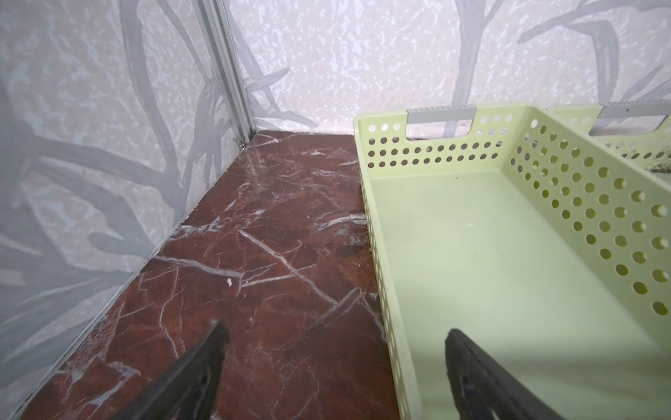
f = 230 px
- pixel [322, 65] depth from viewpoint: 39 cm
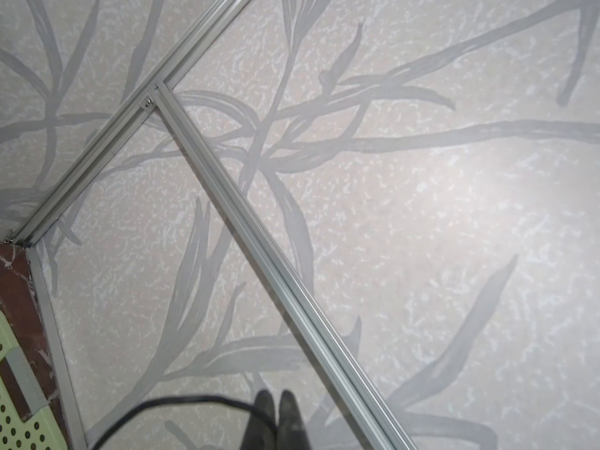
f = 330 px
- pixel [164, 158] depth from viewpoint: 56 cm
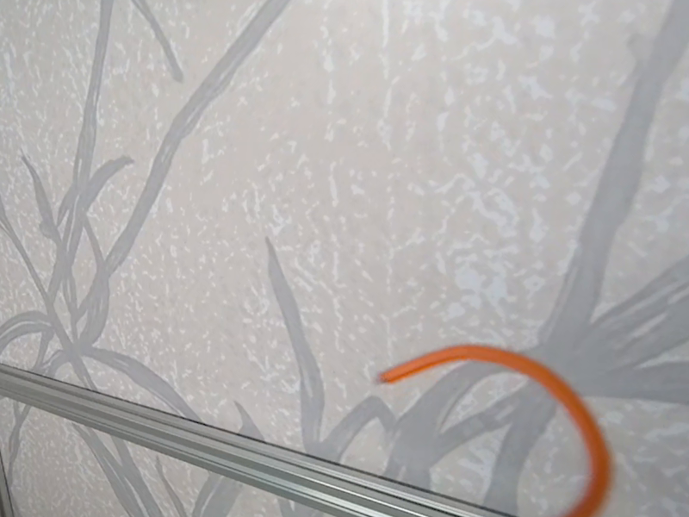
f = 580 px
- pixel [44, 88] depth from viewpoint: 60 cm
